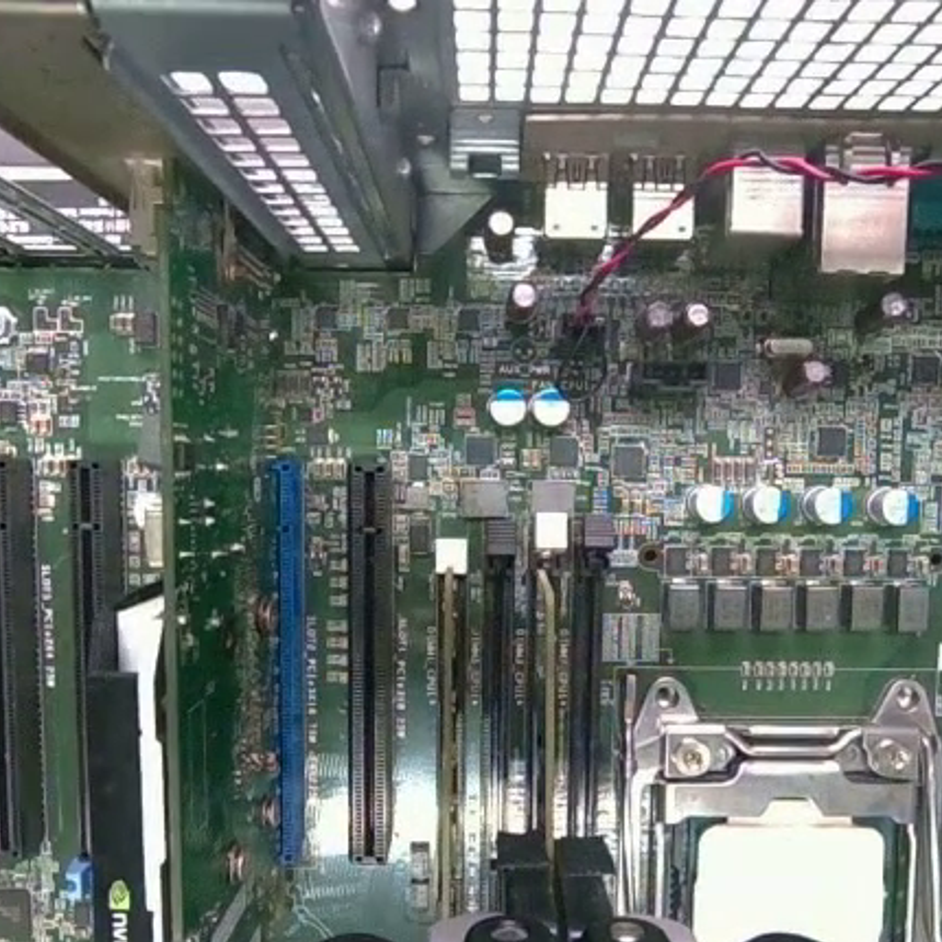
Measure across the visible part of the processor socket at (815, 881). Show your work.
True size ≈ 4.3 cm
Endpoints: (696, 885), (884, 880)
Apparent size = sqrt((884 - 696)^2 + (885 - 880)^2) = 188 px
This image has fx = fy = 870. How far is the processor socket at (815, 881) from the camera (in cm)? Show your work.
Depth = focal length * true size / apparent size = 870 * 4.3 / 188 = 19.9 cm
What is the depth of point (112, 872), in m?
0.131
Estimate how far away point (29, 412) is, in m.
0.194
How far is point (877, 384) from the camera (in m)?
0.196
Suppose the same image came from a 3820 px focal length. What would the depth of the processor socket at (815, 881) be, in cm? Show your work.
Depth = focal length * true size / apparent size = 3820 * 4.3 / 188 = 87.4 cm
